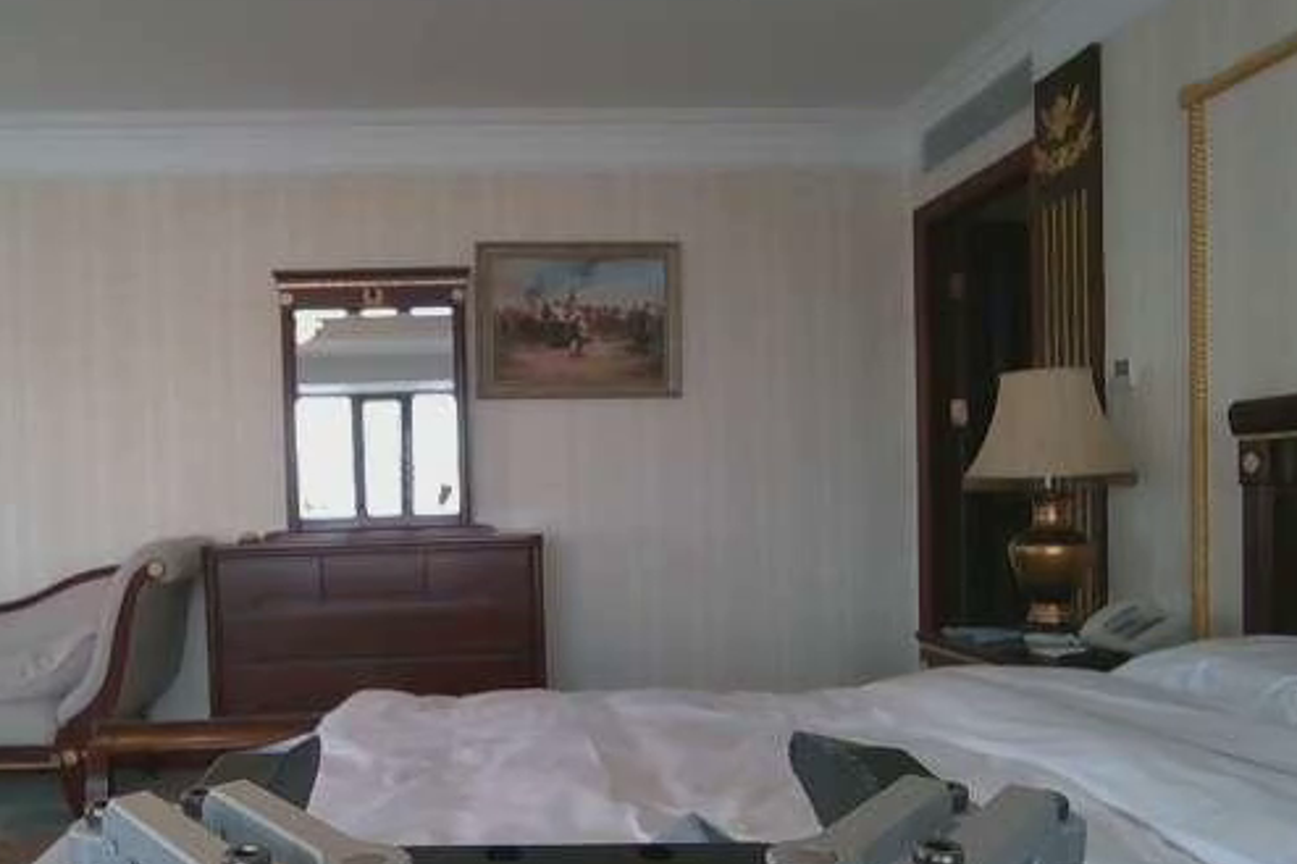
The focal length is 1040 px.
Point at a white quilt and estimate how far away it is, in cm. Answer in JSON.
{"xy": [1209, 807], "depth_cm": 117.9}
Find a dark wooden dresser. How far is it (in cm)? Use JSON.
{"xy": [321, 621], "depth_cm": 355.9}
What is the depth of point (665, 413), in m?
4.100
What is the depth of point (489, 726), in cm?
180.1
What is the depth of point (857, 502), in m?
4.153
